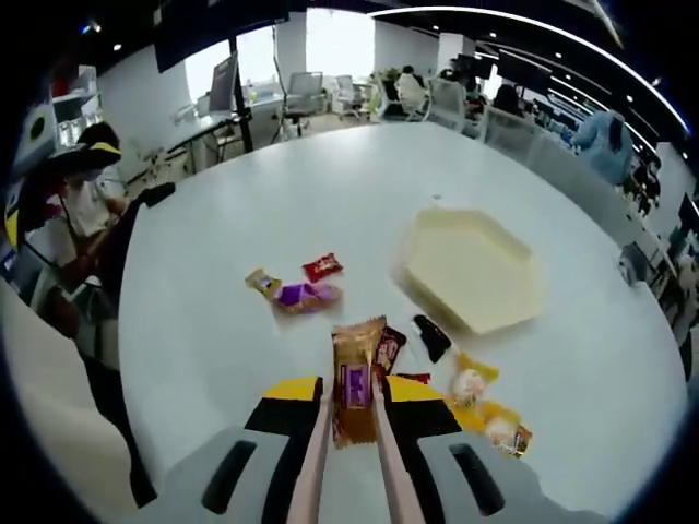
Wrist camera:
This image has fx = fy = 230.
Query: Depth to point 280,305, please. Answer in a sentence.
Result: I'd estimate 9.7 inches.
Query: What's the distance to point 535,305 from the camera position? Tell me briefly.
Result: 8.8 inches, roughly.
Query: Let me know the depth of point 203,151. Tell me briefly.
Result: 40.1 inches from the camera.
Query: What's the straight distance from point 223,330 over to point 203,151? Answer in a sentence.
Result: They're about 52.4 inches apart.
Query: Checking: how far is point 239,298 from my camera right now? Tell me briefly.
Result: About 9.9 inches.
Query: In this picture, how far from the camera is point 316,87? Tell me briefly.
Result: Approximately 83.8 inches.
